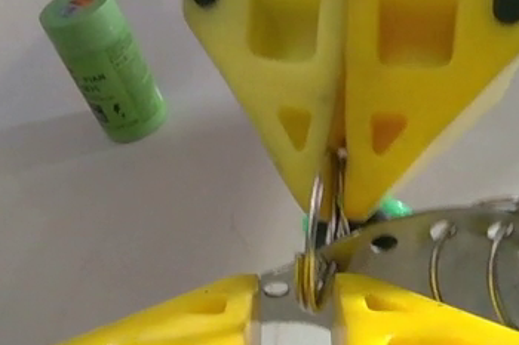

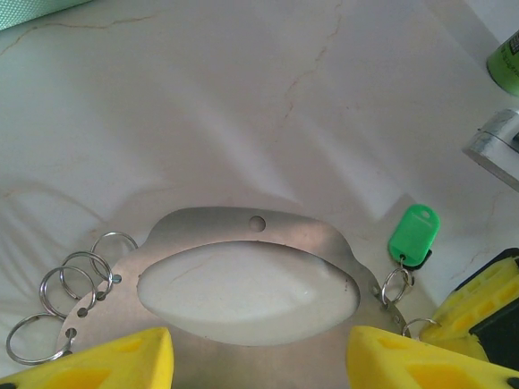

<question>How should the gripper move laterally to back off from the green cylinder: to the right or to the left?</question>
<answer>left</answer>
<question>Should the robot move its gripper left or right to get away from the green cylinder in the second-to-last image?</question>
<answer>right</answer>
